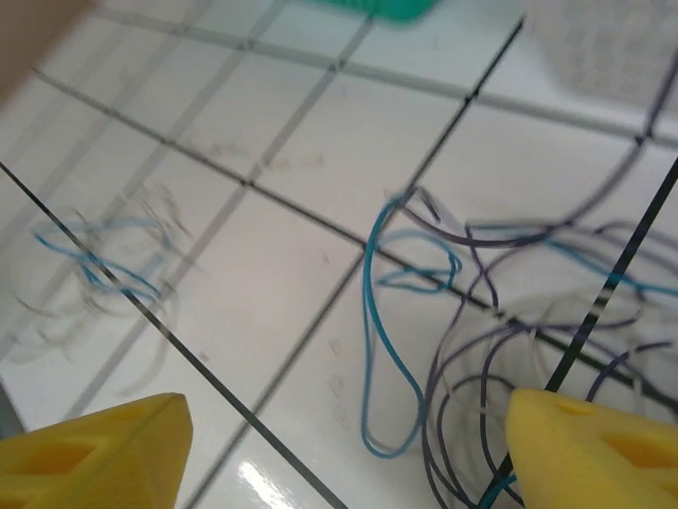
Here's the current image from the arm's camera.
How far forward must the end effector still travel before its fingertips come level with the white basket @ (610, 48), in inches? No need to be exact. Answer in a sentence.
To be level with the white basket @ (610, 48), the gripper must still advance 5 in.
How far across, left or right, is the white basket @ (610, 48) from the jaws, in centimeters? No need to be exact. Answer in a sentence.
The side-to-side move that centers the gripper on the white basket @ (610, 48) is 11 cm to the right.
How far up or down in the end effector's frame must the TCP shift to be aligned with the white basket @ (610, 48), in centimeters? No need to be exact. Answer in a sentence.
The gripper's vertical error to the white basket @ (610, 48), expressed in its own frame, is 7 cm up.
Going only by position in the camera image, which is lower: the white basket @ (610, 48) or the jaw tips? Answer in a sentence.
In the camera image, the jaw tips appear lower than the white basket @ (610, 48).
